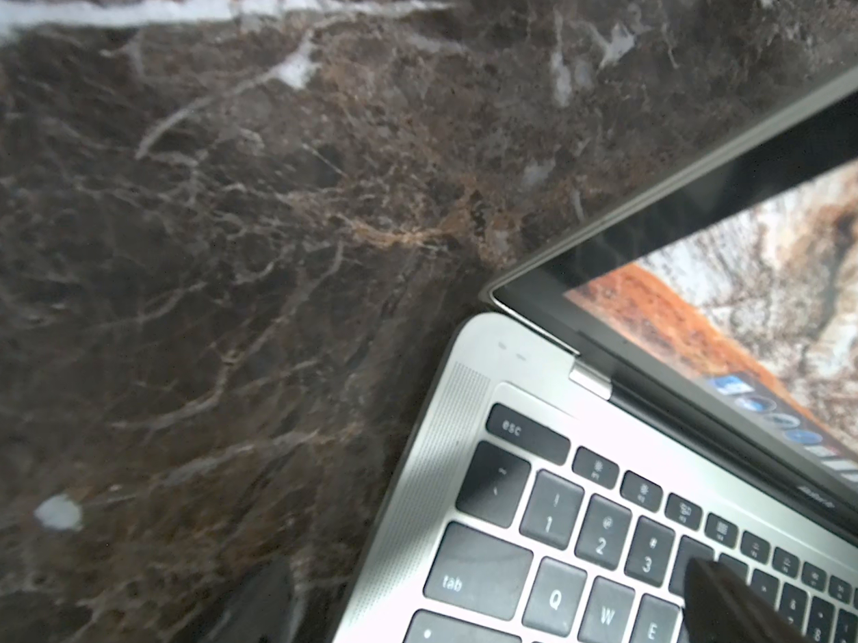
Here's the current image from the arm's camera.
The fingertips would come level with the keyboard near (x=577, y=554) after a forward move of 2 cm.
